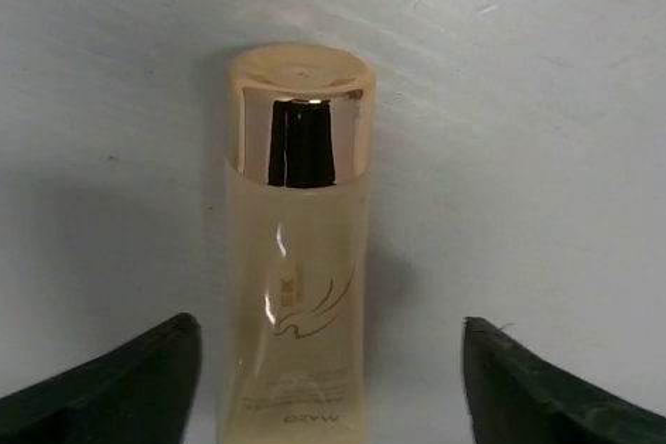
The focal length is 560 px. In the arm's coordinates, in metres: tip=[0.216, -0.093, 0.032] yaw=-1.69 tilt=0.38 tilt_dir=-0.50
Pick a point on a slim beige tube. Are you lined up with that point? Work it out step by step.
Slim beige tube: at (297, 255)
Where the gripper would land: (328, 326)
Error right in the image ≈ -0.007 m
Error up in the image ≈ 0.025 m
Image right, in the arm's axes = (cos(yaw), sin(yaw)) = (cos(-1.69), sin(-1.69)) = (-0.119, -0.993)
Image up, in the arm's axes = (-sin(yaw), cos(yaw)) = (0.993, -0.119)
Move = error right * image right + error up * image up = -0.007 * (-0.119, -0.993) + 0.025 * (0.993, -0.119) = (0.026, 0.004) m
Goal = tip + move = (0.216, -0.093) + (0.026, 0.004) = (0.242, -0.089) m
Distance to move = sqrt(0.026^2 + 0.004^2) = 0.026 m
Lined up (within 0.02 m)? 0.026 >= 0.02, so no
